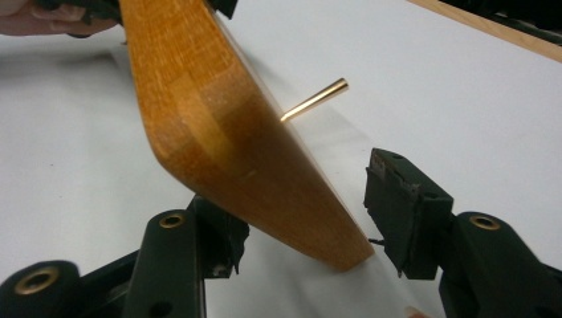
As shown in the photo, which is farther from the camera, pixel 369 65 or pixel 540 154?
pixel 369 65

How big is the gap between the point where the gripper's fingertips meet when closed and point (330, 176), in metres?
0.066

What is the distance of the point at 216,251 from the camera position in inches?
2.85

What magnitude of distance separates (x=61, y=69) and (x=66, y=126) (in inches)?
3.27

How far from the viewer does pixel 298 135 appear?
0.198 meters

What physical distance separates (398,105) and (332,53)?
3.44 inches

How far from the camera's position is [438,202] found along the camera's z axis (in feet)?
0.221

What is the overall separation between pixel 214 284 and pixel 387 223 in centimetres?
8.7

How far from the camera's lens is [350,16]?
32.7 cm

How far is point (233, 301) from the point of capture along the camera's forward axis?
0.127 metres

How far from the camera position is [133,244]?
0.475ft

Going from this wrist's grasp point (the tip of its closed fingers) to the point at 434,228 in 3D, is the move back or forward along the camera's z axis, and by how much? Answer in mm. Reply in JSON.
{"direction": "back", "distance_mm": 43}

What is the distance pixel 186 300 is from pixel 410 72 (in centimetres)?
26.3

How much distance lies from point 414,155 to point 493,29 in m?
0.275

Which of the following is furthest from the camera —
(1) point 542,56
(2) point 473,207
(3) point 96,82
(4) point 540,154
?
(1) point 542,56

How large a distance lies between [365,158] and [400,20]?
8.76 inches

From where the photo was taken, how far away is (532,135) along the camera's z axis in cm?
20.1

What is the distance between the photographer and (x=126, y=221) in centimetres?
15.3

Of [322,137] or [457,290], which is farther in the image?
[322,137]

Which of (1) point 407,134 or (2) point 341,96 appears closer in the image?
(1) point 407,134

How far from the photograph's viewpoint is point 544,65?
0.263 metres

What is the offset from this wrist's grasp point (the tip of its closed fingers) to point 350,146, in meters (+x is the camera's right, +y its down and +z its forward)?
(0.038, -0.015, 0.079)

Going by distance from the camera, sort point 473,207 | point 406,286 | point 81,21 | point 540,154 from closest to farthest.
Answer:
1. point 406,286
2. point 473,207
3. point 540,154
4. point 81,21

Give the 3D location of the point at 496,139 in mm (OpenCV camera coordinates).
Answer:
(149, -13, 197)

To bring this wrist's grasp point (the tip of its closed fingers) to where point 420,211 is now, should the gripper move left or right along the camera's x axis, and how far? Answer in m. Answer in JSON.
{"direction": "right", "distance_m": 0.025}

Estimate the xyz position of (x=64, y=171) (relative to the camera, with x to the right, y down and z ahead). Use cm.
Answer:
(-13.2, 0.8, 17.5)

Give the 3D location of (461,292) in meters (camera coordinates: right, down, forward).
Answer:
(0.039, 0.029, 0.062)
